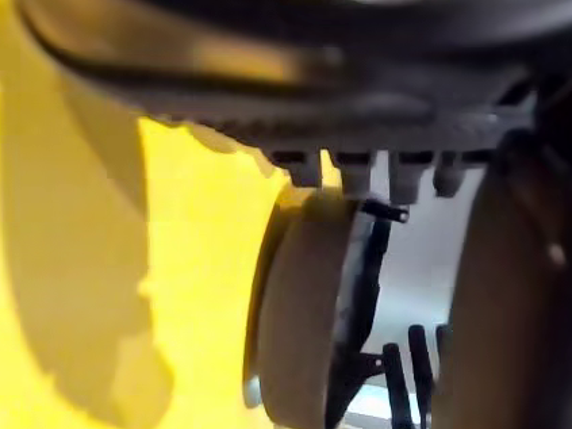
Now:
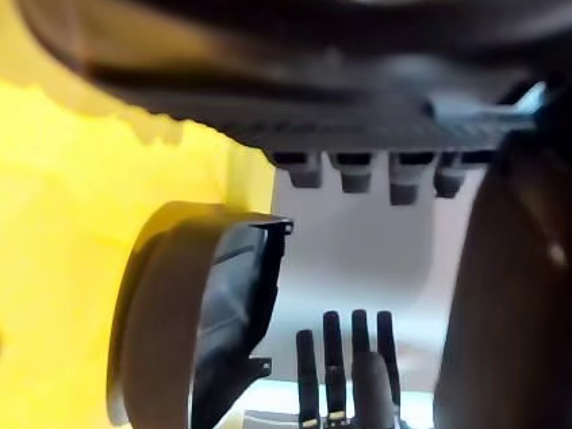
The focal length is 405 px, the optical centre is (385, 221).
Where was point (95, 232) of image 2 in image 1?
[239, 206]
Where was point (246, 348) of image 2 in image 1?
[354, 347]
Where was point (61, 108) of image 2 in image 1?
hidden
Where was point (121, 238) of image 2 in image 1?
[259, 217]
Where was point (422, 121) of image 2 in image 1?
on the gripper
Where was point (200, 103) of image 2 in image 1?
on the gripper
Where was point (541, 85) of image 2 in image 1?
on the gripper
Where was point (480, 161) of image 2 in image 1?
on the gripper
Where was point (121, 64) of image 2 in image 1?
on the gripper
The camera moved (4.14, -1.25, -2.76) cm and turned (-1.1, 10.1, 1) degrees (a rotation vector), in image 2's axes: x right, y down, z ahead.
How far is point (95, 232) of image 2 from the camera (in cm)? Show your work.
Same point in image 1: (239, 206)
Lens distortion: small
With the camera's turn undone = (239, 206) rotated by (1.1, -10.1, -1) degrees = (151, 200)
Disparity in x = 151 - 95 = 56 px
Pixels from centre = 151 - 385 = -234 px
Depth = (focal length · move right - pixels from centre · move ahead) / disparity = (405 · 4.14 - (-234) · (-2.76)) / 56 = (1676.7 - 645.84) / 56 = 1030.86 / 56 = 18.4 cm
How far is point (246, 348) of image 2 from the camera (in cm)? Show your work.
Same point in image 1: (354, 347)
Lens distortion: small
With the camera's turn undone = (354, 347) rotated by (1.1, -10.1, -1) degrees = (283, 343)
Disparity in x = 283 - 246 = 37 px
Pixels from centre = 283 - 385 = -102 px
Depth = (focal length · move right - pixels from centre · move ahead) / disparity = (405 · 4.14 - (-102) · (-2.76)) / 37 = (1676.7 - 281.52) / 37 = 1395.18 / 37 = 37.7 cm
